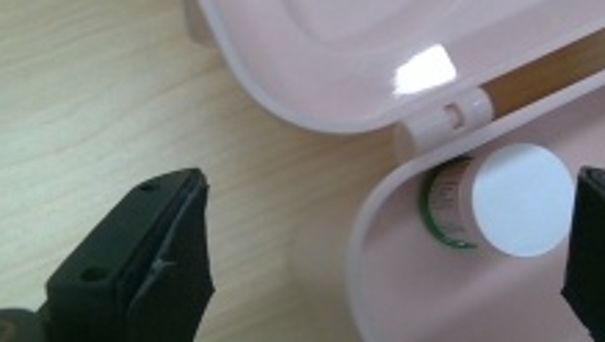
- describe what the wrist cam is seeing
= A pale pink plastic box sits with its hinged lid open on a light wood-grain surface. Inside it is a small bottle with a white cap and a label that has some green on it. Two dark gripper fingers show at the left and right edges of the view.
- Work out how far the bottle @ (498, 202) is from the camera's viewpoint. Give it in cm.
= 20.2
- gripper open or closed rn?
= Open, fingers wide apart
